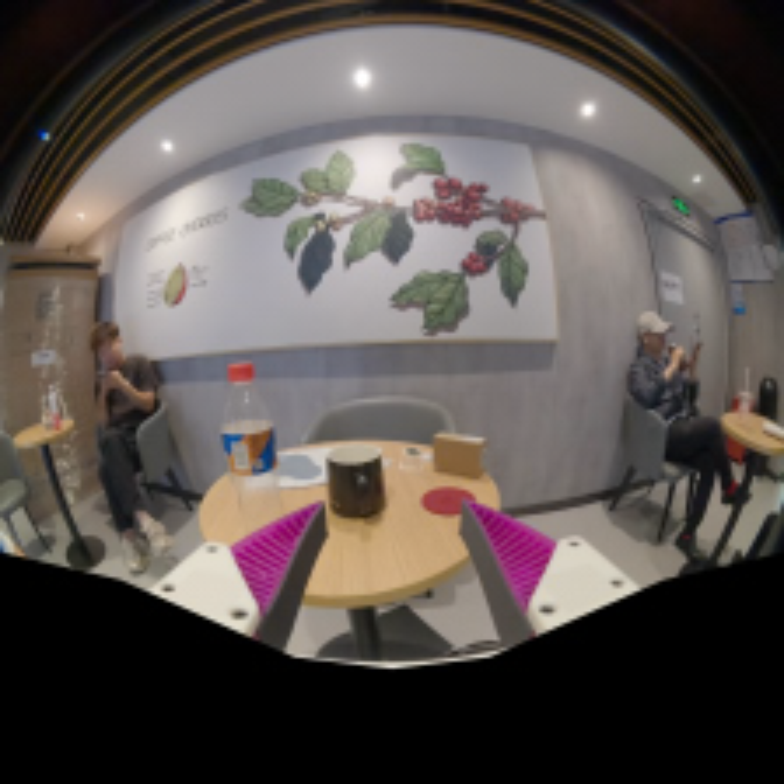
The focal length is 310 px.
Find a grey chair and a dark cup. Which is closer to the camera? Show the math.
Grey chair: pixel (379, 421), depth ≈ 141.8 cm
Dark cup: pixel (355, 488), depth ≈ 43.9 cm
Comparison: 43.9 < 141.8
Answer: dark cup
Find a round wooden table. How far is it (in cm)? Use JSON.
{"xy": [351, 554], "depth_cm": 35.4}
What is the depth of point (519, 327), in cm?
141.4
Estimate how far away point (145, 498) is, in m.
1.643
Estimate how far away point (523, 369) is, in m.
1.483
